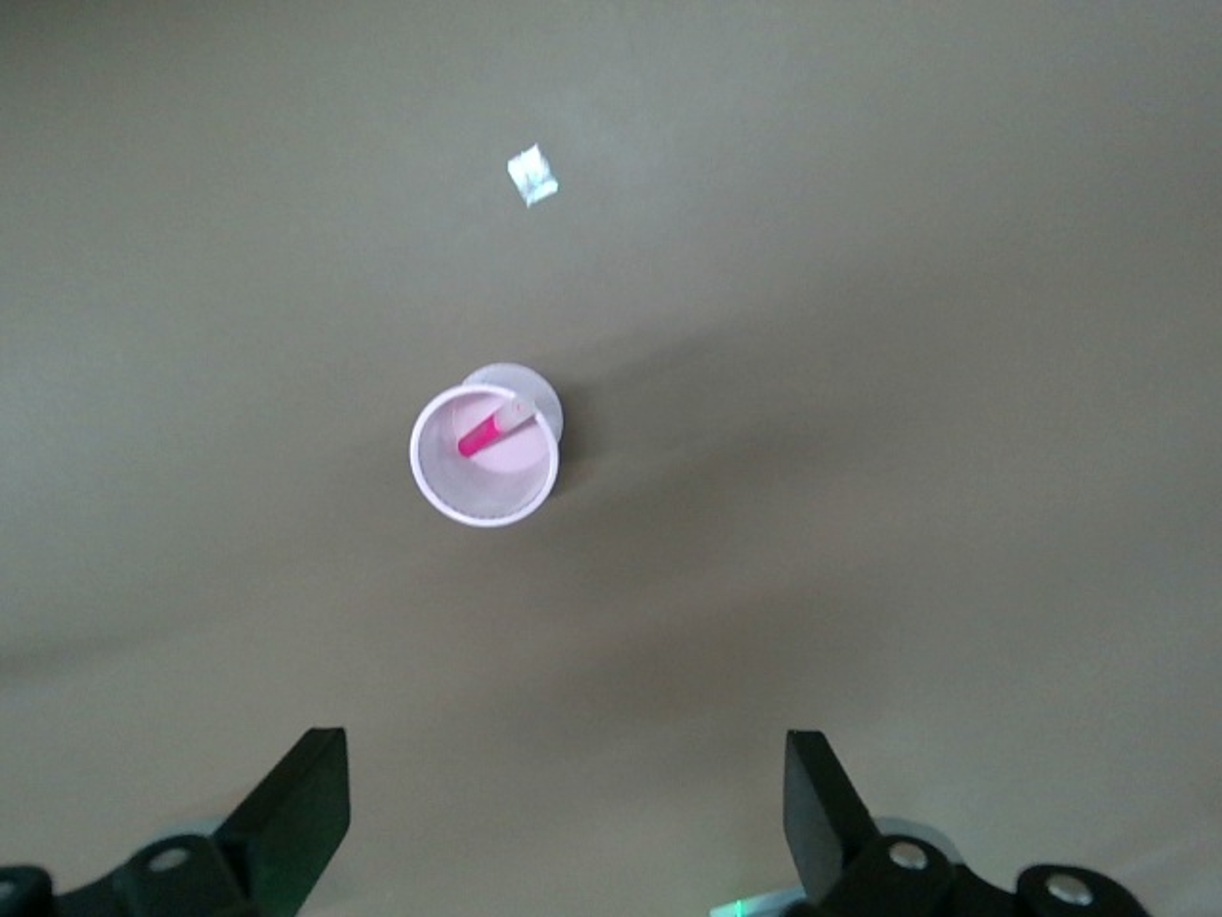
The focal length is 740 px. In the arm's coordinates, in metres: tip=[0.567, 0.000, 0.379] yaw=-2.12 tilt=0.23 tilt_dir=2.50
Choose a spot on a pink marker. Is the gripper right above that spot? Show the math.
Pink marker: pixel (495, 432)
Going straight down, the gripper lands at: (612, 384)
Offset right in the image ≈ -0.081 m
Offset up in the image ≈ -0.028 m
Image right, in the arm's axes = (cos(yaw), sin(yaw)) = (cos(-2.12), sin(-2.12)) = (-0.522, -0.853)
Image up, in the arm's axes = (-sin(yaw), cos(yaw)) = (0.853, -0.522)
Move = offset right × image right + offset up × image up = -0.081 × (-0.522, -0.853) + (-0.028) × (0.853, -0.522) = (0.018, 0.084) m
Goal = tip + move = (0.567, 0.000) + (0.018, 0.084) = (0.585, 0.084) m
Length of the move = √(0.018² + 0.084²) = 0.086 m
Lined up (within 0.02 m)? 0.086 ≥ 0.02, so no
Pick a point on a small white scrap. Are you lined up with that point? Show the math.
Small white scrap: pixel (533, 176)
Going straight down, the gripper lands at: (612, 384)
Offset right in the image ≈ -0.047 m
Offset up in the image ≈ 0.139 m
Image right, in the arm's axes = (cos(yaw), sin(yaw)) = (cos(-2.12), sin(-2.12)) = (-0.522, -0.853)
Image up, in the arm's axes = (-sin(yaw), cos(yaw)) = (0.853, -0.522)
Move = offset right × image right + offset up × image up = -0.047 × (-0.522, -0.853) + 0.139 × (0.853, -0.522) = (0.143, -0.032) m
Goal = tip + move = (0.567, 0.000) + (0.143, -0.032) = (0.710, -0.032) m
Length of the move = √(0.143² + (-0.032)²) = 0.147 m
Lined up (within 0.02 m)? 0.147 ≥ 0.02, so no
